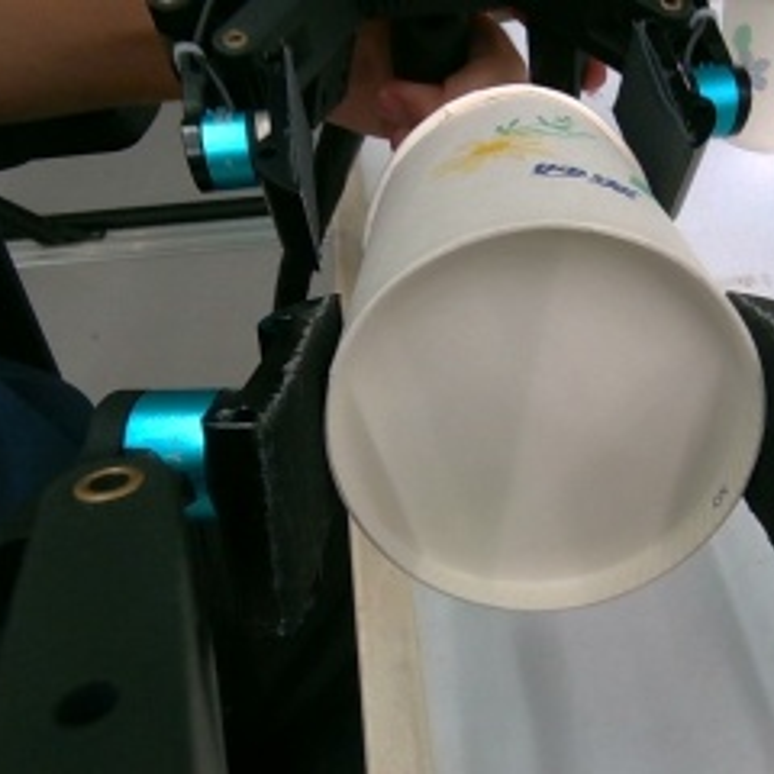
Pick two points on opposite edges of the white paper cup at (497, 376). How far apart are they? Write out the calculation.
Actual size ≈ 5.0 cm
Endpoints: (336, 483), (689, 250)
Size in the image = sqrt((689 - 336)^2 + (483 - 250)^2) = 423 px
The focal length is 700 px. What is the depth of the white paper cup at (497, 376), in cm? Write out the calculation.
Depth = focal length * actual size / size in the image = 700 * 5.0 / 423 = 8.3 cm
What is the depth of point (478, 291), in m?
0.077
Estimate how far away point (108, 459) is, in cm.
7.2
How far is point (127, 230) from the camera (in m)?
1.449
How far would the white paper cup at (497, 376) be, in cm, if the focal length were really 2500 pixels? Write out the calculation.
Depth = focal length * actual size / size in the image = 2500 * 5.0 / 423 = 29.6 cm
